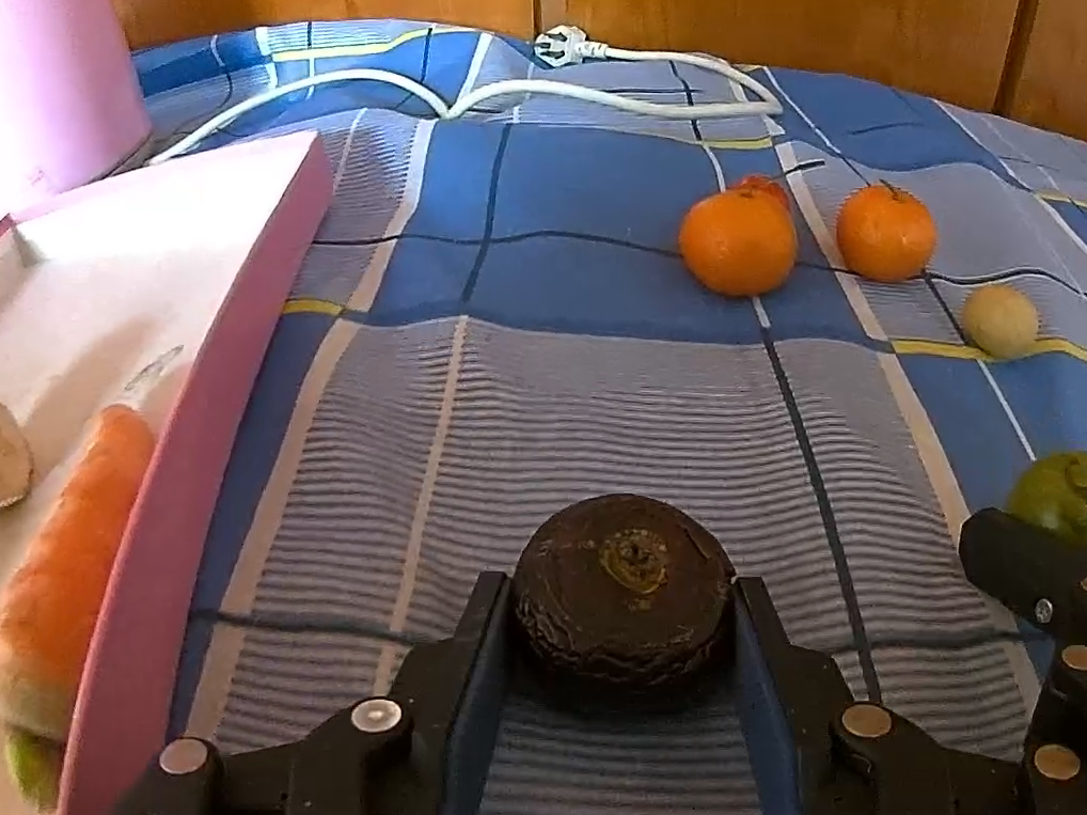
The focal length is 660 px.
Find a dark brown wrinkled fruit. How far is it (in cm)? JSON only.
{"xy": [621, 602], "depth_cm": 10.6}
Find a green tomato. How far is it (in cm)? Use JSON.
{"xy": [1068, 504], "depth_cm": 12.1}
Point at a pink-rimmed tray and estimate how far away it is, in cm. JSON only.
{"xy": [198, 371], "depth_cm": 12.6}
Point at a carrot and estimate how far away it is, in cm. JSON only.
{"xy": [75, 558], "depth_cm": 9.2}
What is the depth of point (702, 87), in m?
0.349
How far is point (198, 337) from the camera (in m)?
0.180
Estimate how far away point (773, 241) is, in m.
0.205
